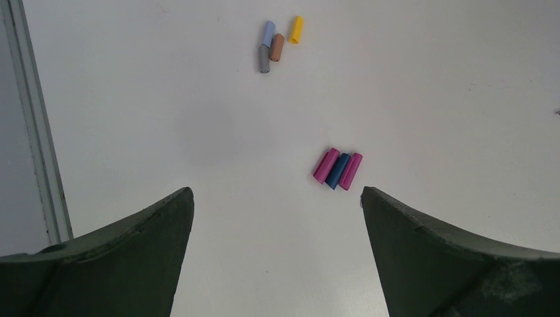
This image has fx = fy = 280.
- Pixel x=452, y=92 is how far from the camera? A rough figure will do. Tell me briefly.
- The z-distance from the camera to pixel x=452, y=92 is 325 millimetres.
- What distance separates pixel x=343, y=202 from the camera? A rough figure will do. Tell me briefly.
- The depth of pixel x=343, y=202 is 315 millimetres.
- depth from camera for pixel x=409, y=147
A rough figure will do. Answer in a sentence.
- From the viewpoint of this photo, pixel x=409, y=147 is 319 millimetres away.
- Work out how far pixel x=452, y=92 is from pixel x=220, y=214. A rough figure will do. Answer in a sentence.
- Measured in 3D, the distance from pixel x=452, y=92 to pixel x=220, y=214 is 300 millimetres.
- Depth reading at pixel x=283, y=113? A rough figure will do. Answer in a sentence.
- The distance between the camera and pixel x=283, y=113 comes out to 332 millimetres.
- Less than 210 millimetres between the lens and pixel x=220, y=214? Yes or no?
- No.
- Report the depth value at pixel x=430, y=57. A rough figure will do. Tell me briefly.
- From the lens, pixel x=430, y=57 is about 332 millimetres away.
